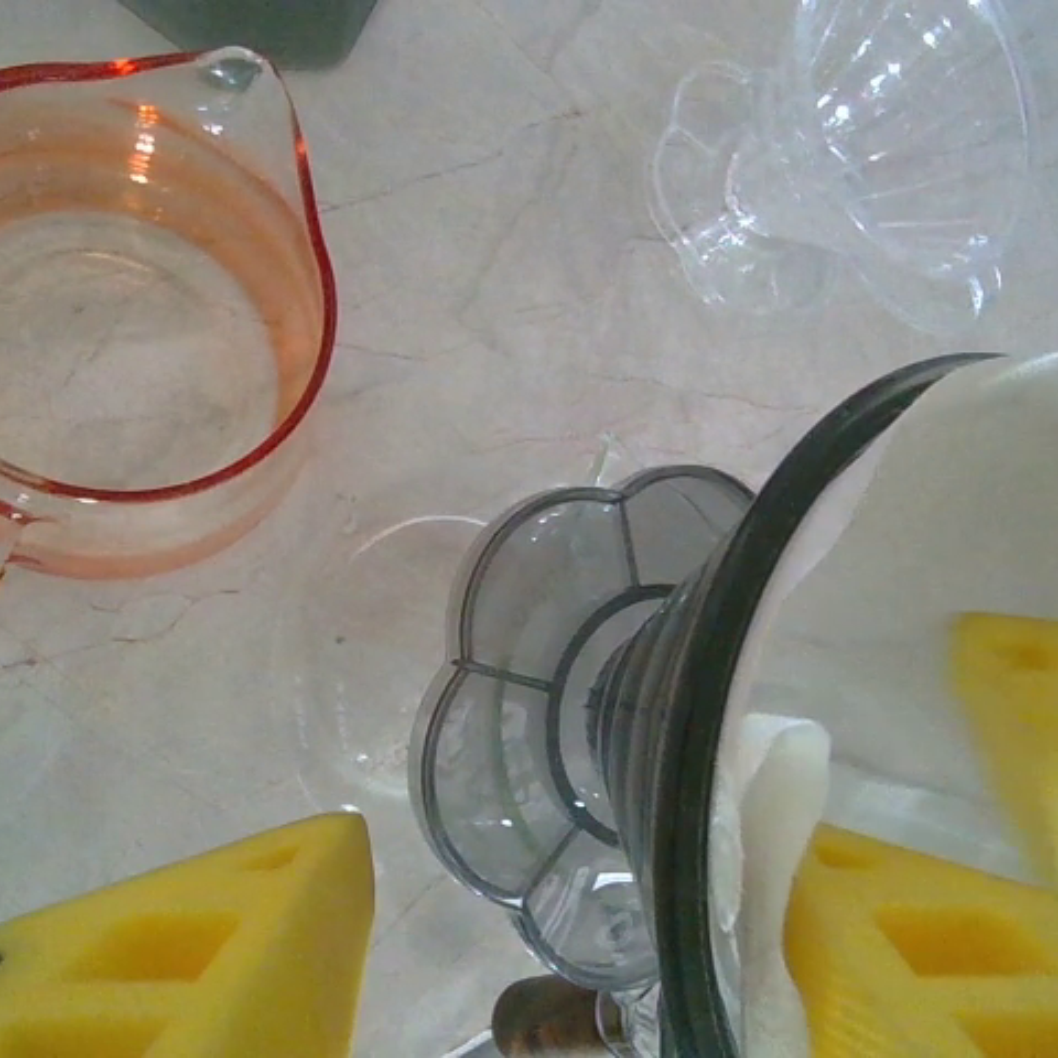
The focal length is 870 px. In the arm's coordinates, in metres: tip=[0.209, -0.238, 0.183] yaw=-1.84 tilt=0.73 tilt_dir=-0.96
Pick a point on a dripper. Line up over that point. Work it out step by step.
Dripper: pixel (704, 730)
Where the gripper would land: (554, 859)
Gap right in the image ~ 0.003 m
Gap up in the image ~ 0.015 m
Image right, in the arm's axes = (cos(yaw), sin(yaw)) = (cos(-1.84), sin(-1.84)) = (-0.266, -0.964)
Image up, in the arm's axes = (-sin(yaw), cos(yaw)) = (0.964, -0.266)
Move = gap right * image right + gap up * image up = 0.003 * (-0.266, -0.964) + 0.015 * (0.964, -0.266) = (0.014, -0.007) m
New position = tip + move = (0.209, -0.238) + (0.014, -0.007) = (0.223, -0.245) m
Distance to move = sqrt(0.014**2 + (-0.007)**2) = 0.016 m
Lined up already (within 0.02 m)? 0.016 < 0.02, so yes
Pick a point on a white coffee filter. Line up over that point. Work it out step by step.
White coffee filter: pixel (1023, 532)
Where the gripper would land: (554, 859)
Gap right in the image ~ 0.072 m
Gap up in the image ~ 0.037 m
Image right, in the arm's axes = (cos(yaw), sin(yaw)) = (cos(-1.84), sin(-1.84)) = (-0.266, -0.964)
Image up, in the arm's axes = (-sin(yaw), cos(yaw)) = (0.964, -0.266)
Move = gap right * image right + gap up * image up = 0.072 * (-0.266, -0.964) + 0.037 * (0.964, -0.266) = (0.017, -0.079) m
New position = tip + move = (0.209, -0.238) + (0.017, -0.079) = (0.226, -0.317) m
Distance to move = sqrt(0.017**2 + (-0.079)**2) = 0.081 m
Lined up already (within 0.02 m)? 0.081 >= 0.02, so no
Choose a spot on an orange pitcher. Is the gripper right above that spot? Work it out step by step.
Orange pitcher: pixel (78, 331)
Where the gripper would land: (554, 859)
Gap right in the image ~ -0.045 m
Gap up in the image ~ 0.098 m
Image right, in the arm's axes = (cos(yaw), sin(yaw)) = (cos(-1.84), sin(-1.84)) = (-0.266, -0.964)
Image up, in the arm's axes = (-sin(yaw), cos(yaw)) = (0.964, -0.266)
Move = gap right * image right + gap up * image up = -0.045 * (-0.266, -0.964) + 0.098 * (0.964, -0.266) = (0.106, 0.017) m
New position = tip + move = (0.209, -0.238) + (0.106, 0.017) = (0.315, -0.221) m
Distance to move = sqrt(0.106**2 + 0.017**2) = 0.107 m
Lined up (within 0.02 m)? 0.107 >= 0.02, so no
